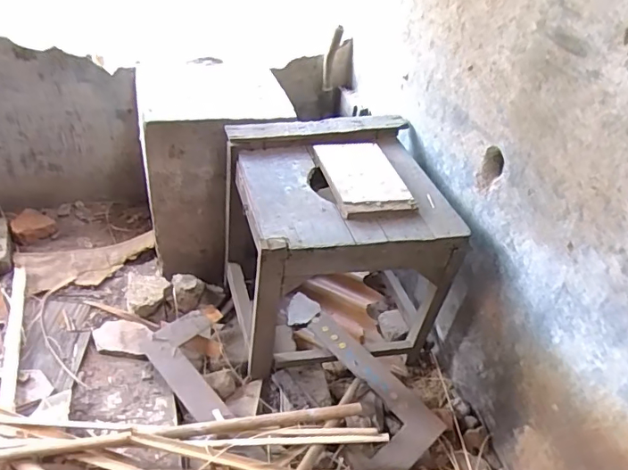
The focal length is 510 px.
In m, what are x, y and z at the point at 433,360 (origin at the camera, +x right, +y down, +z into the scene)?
(0.299, 0.316, 1.269)

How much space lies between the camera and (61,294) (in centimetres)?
127.8

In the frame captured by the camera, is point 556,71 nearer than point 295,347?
Yes

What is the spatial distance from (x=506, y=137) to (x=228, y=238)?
69.8cm

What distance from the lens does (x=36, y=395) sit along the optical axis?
104.5cm

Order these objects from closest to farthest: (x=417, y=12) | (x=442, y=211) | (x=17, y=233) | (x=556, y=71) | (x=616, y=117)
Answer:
(x=616, y=117) < (x=556, y=71) < (x=442, y=211) < (x=417, y=12) < (x=17, y=233)

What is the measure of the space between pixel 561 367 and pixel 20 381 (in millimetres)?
1069

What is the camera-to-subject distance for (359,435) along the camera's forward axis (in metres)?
0.970

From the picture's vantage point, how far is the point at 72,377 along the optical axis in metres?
1.087

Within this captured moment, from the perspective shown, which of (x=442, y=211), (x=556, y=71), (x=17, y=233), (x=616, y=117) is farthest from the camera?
(x=17, y=233)

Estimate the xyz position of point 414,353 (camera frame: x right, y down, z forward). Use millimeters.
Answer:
(253, 299, 1273)

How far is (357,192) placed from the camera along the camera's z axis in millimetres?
1024

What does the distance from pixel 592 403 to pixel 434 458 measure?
1.180 feet

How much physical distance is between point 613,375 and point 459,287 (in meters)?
0.385

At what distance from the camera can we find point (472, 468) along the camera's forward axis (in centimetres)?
102.8

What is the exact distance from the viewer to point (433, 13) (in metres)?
1.137

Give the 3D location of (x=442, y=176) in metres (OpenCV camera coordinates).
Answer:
(0.293, -0.135, 1.160)

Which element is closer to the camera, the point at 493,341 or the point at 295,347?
the point at 493,341

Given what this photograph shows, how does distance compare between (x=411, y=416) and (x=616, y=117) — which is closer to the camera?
(x=616, y=117)

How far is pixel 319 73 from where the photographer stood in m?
1.583

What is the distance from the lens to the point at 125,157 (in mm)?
1515

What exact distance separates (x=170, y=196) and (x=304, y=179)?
1.231 feet

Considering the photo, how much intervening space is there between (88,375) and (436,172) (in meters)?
0.907
